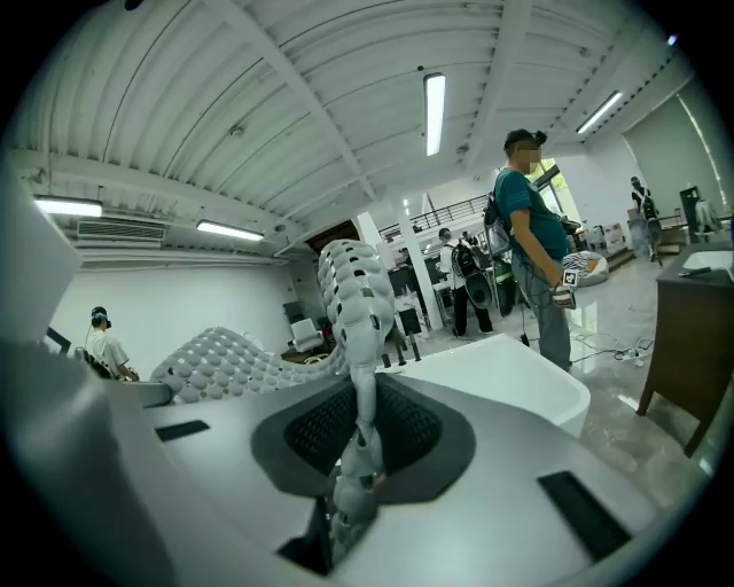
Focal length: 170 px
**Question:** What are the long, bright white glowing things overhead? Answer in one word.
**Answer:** Lights

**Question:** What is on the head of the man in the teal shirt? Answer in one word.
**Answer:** Cap

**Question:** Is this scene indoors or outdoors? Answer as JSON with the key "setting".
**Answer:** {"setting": "indoors"}

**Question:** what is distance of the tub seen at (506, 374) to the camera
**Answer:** 0.60 meters

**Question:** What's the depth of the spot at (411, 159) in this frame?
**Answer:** 2.40 meters

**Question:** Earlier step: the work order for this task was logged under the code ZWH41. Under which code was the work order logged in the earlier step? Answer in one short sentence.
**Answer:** The work order was logged under the code ZWH41.

